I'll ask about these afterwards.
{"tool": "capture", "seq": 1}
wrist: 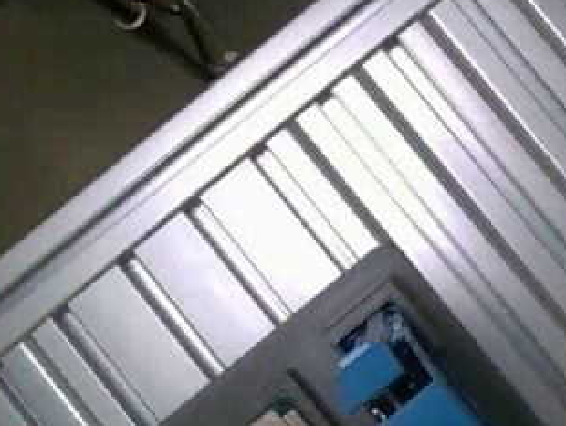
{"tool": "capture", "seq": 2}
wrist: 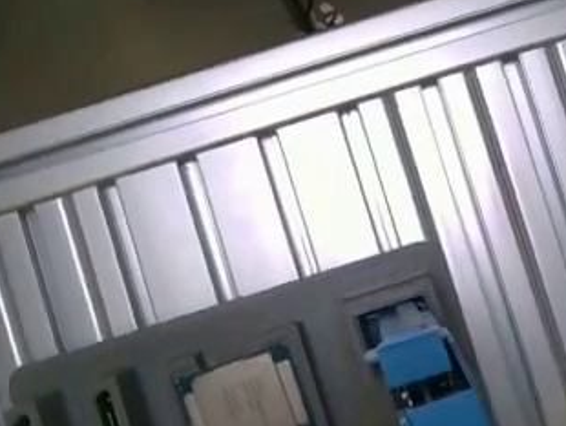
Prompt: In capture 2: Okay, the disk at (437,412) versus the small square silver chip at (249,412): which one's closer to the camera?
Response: the disk

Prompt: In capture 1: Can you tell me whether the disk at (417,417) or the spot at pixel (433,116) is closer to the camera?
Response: the disk at (417,417)

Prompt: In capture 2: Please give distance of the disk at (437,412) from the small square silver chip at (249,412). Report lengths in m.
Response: 0.159 m

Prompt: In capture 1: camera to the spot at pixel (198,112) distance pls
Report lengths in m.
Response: 0.343 m

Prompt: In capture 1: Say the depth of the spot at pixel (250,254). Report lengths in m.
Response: 0.337 m

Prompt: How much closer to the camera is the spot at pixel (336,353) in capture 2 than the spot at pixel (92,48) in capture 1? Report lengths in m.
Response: 0.923 m

